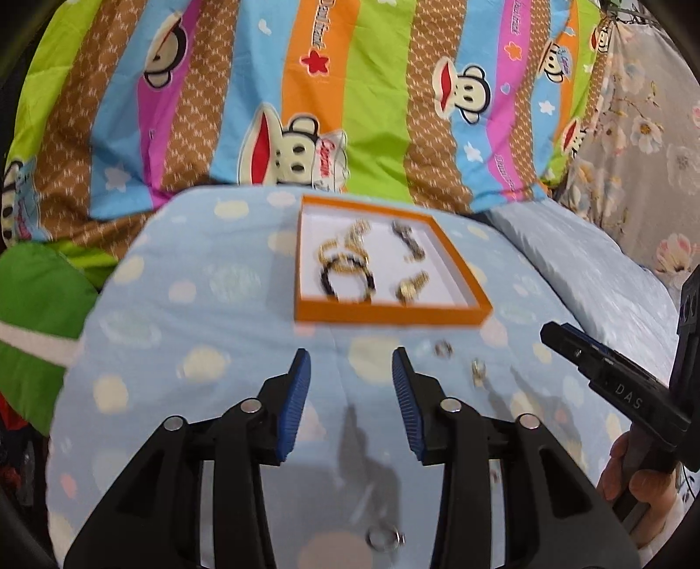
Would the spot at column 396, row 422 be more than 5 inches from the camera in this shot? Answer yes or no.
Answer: yes
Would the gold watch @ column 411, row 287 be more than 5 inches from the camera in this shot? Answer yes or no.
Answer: yes
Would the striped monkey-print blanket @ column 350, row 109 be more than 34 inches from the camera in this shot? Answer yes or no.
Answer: no
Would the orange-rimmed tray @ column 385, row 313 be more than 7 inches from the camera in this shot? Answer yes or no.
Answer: yes
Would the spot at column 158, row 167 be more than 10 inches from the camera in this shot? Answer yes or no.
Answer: yes
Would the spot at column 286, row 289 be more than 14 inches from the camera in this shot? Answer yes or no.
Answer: no
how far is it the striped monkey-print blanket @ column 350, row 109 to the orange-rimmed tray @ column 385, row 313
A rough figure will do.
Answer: 17 inches
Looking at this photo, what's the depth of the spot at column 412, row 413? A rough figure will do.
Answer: 3 inches
